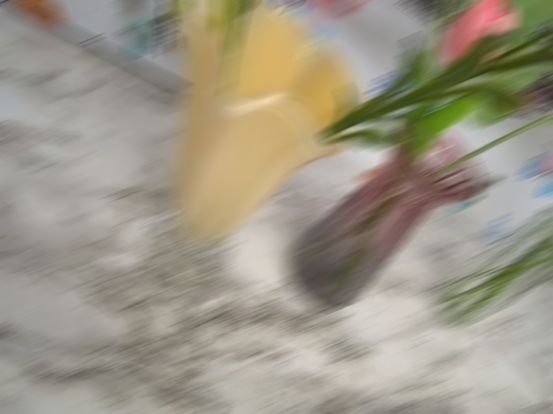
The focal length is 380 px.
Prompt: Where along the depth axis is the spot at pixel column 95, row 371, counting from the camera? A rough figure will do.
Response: 31 centimeters

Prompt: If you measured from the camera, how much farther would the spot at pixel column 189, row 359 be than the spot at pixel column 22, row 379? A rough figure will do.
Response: 6 centimeters

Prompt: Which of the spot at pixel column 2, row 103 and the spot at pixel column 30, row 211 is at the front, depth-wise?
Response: The spot at pixel column 30, row 211

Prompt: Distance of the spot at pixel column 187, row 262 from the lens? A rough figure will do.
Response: 39 centimeters

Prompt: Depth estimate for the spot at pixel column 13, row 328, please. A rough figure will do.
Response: 30 centimeters

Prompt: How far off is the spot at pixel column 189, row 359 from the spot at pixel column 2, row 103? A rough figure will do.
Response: 31 centimeters

